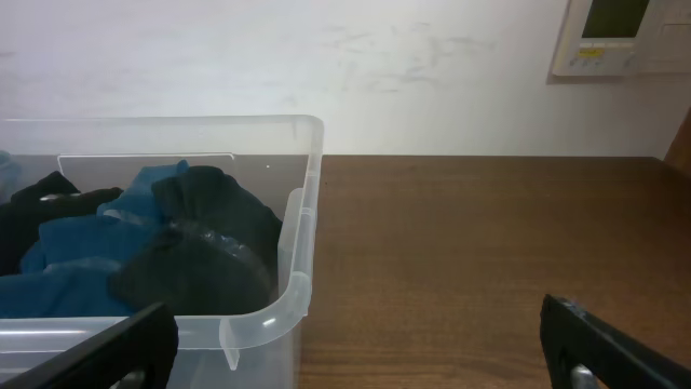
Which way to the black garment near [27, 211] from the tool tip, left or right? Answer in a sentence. To line up with the black garment near [27, 211], the gripper must shift left.
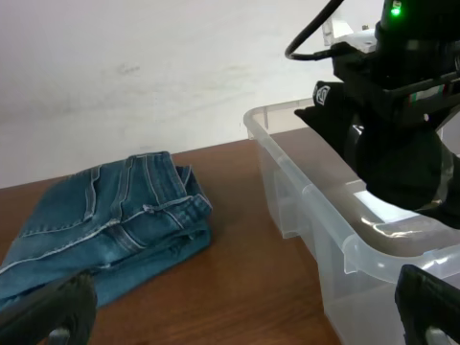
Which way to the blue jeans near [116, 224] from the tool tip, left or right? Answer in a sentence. To line up with the blue jeans, the gripper must shift left.
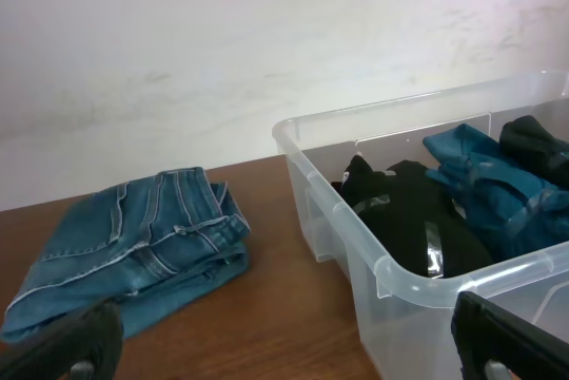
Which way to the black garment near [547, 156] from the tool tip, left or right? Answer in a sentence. To line up with the black garment near [547, 156], the gripper must shift right.
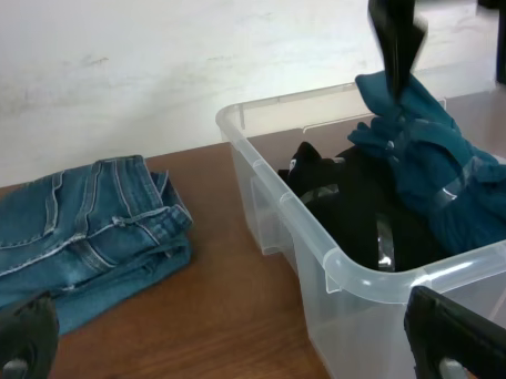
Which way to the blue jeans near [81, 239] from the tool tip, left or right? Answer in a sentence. To line up with the blue jeans, the gripper must shift left.
